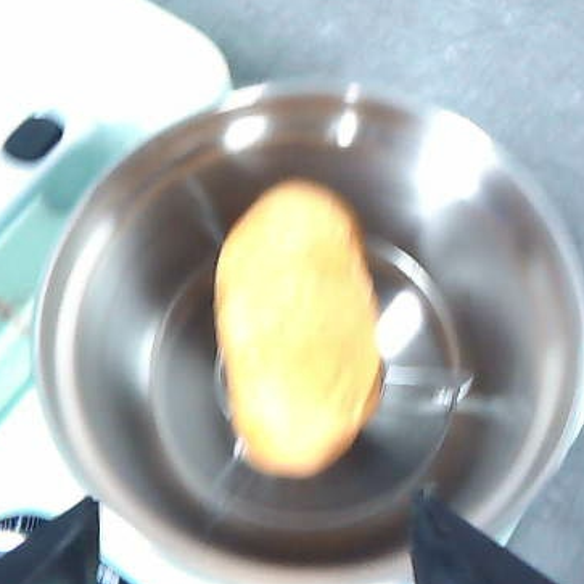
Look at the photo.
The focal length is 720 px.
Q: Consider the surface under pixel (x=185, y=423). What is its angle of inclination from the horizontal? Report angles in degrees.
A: Approximately 26°.
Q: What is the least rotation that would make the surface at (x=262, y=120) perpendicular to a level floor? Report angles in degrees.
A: Approximately 35°.
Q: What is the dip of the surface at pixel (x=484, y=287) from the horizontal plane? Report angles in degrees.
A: Approximately 73°.
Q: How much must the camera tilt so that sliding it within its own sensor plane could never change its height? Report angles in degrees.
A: Approximately 20°.
